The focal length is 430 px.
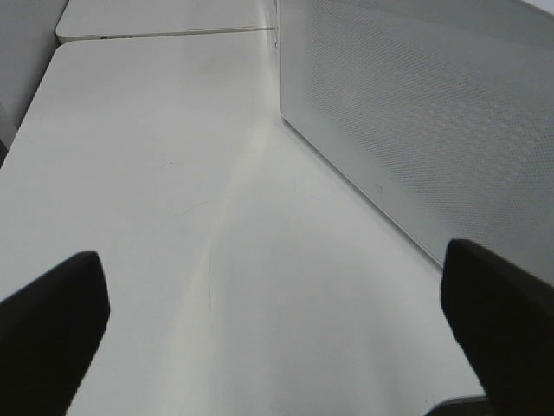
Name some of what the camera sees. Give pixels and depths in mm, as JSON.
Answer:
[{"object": "desk", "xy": [174, 173], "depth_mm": 494}]

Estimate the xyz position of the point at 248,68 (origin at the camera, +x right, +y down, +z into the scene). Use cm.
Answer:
(-4.0, -17.6, 62.7)

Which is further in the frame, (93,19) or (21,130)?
(93,19)

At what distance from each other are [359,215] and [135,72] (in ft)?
1.321

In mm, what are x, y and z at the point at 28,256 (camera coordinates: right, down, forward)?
(-244, 67, 426)

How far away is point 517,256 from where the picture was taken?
1.013 ft

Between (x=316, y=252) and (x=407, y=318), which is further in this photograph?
(x=316, y=252)

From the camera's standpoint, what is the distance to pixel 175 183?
0.484 metres

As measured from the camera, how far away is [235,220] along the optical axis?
445 millimetres

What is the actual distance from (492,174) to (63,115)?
0.519m

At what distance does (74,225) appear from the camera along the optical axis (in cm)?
45.1

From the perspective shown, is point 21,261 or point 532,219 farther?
point 21,261

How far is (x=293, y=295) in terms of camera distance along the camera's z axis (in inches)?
15.25

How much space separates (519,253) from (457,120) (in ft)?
0.342

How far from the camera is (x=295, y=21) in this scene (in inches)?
16.94

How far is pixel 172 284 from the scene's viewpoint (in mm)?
400

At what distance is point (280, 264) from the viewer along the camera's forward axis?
0.409 m

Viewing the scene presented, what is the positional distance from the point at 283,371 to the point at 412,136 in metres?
0.217
